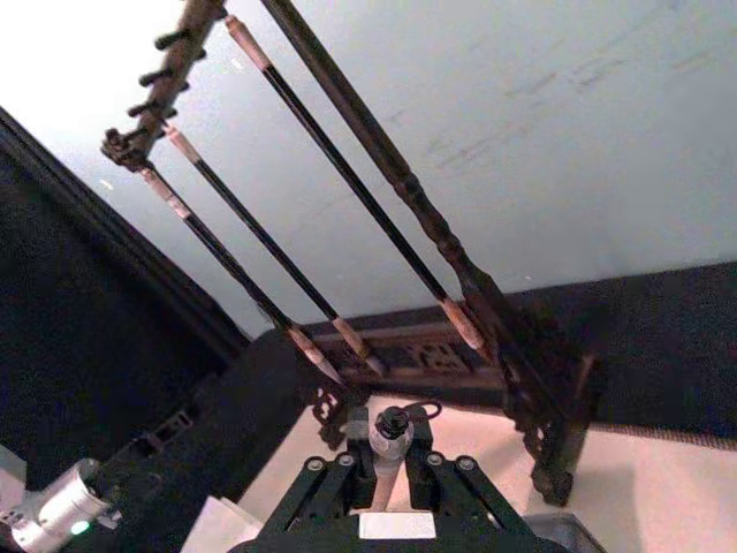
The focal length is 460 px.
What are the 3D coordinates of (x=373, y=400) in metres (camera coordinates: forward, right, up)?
(0.496, 0.009, -0.135)

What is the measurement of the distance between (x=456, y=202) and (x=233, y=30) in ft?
0.924

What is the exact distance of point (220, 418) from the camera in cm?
77.0

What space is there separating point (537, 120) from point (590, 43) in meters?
0.064

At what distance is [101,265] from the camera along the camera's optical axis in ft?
3.297

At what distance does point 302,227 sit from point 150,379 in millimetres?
614

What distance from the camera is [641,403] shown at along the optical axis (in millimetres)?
286

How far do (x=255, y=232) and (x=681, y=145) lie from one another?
297 millimetres

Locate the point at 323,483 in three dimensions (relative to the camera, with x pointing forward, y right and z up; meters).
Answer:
(0.130, -0.012, -0.059)

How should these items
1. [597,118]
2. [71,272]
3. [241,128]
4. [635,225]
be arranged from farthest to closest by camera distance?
[71,272], [241,128], [635,225], [597,118]

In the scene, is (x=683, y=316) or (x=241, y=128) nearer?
(x=683, y=316)

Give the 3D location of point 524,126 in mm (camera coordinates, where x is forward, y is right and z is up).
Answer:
(350, 123, 117)

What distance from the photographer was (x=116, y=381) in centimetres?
96.5

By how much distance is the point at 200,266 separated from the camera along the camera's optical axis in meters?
0.983

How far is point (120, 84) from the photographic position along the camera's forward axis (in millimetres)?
643

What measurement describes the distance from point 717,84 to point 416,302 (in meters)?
0.396

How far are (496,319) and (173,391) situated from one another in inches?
37.76

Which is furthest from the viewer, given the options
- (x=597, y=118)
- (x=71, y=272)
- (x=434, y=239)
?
(x=71, y=272)

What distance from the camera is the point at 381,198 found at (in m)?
0.503

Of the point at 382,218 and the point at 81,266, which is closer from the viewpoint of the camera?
the point at 382,218

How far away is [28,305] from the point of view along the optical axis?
2.964 ft

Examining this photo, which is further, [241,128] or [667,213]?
[241,128]

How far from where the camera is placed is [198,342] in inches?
42.92
